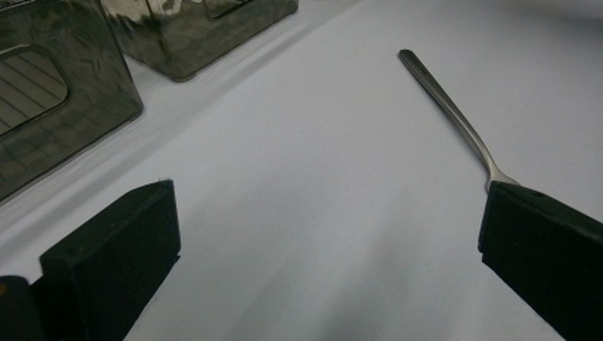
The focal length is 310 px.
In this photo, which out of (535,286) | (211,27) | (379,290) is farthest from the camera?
(211,27)

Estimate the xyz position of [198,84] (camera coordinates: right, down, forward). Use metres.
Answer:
(-0.073, -0.061, 0.217)

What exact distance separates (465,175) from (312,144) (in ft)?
0.301

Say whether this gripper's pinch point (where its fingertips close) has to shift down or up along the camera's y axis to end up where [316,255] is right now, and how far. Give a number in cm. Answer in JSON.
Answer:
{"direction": "down", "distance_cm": 3.2}

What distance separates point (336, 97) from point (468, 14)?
0.198 metres

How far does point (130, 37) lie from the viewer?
0.210 m

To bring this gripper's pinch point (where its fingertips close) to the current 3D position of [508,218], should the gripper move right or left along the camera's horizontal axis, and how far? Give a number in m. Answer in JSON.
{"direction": "right", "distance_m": 0.042}

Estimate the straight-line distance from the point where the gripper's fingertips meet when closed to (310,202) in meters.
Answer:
0.050

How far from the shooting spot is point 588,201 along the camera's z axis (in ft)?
0.566

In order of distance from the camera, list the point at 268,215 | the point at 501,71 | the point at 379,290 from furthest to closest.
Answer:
the point at 501,71, the point at 268,215, the point at 379,290

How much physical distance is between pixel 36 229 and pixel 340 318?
14.7 centimetres

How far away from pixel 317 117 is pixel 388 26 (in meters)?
0.145

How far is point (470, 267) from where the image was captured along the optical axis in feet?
0.475

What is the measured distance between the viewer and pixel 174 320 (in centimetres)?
12.5

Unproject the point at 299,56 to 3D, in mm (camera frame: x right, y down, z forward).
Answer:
(-2, -91, 246)

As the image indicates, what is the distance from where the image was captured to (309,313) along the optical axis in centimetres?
12.9

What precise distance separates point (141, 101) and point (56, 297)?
0.547 feet

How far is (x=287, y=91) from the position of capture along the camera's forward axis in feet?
0.716

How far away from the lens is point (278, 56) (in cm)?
24.5

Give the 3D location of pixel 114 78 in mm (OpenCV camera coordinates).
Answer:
(-104, -51, 170)

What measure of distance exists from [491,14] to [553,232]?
0.326 meters

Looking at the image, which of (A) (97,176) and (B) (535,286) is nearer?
(B) (535,286)

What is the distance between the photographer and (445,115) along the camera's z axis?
21.0 centimetres

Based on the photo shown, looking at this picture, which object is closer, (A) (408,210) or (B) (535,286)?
(B) (535,286)

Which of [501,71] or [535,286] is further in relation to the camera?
[501,71]

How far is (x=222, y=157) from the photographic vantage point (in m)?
0.178

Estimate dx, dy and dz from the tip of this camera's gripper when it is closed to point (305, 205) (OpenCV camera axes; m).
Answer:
(-0.008, 0.011, 0.048)
